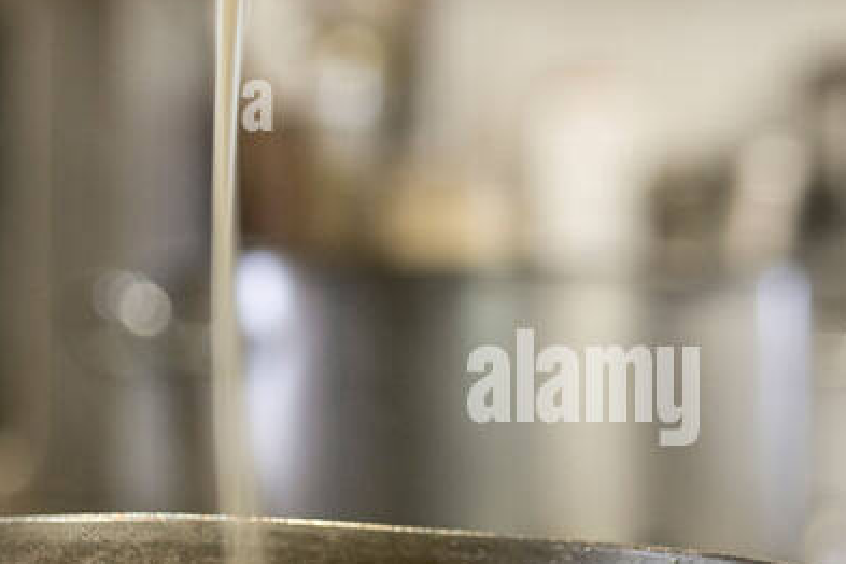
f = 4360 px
How long is the stainless steel pot at (416, 399) from one end to the other?
approx. 0.35 m

Tell me the distance from the viewpoint to the stainless steel pot at (416, 399).
approx. 2.04 m

